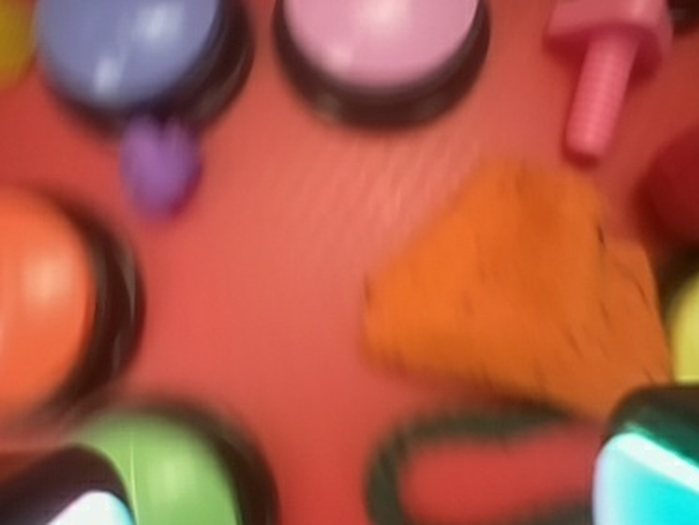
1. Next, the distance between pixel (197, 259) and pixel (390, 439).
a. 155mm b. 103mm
b
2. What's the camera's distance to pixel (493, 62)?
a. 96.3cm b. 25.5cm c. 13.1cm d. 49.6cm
b
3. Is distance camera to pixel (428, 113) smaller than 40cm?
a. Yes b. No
a
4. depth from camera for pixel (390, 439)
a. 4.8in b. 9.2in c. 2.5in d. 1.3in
b
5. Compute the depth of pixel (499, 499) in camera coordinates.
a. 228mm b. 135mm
a
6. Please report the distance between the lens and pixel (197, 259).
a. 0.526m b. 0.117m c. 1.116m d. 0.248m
d
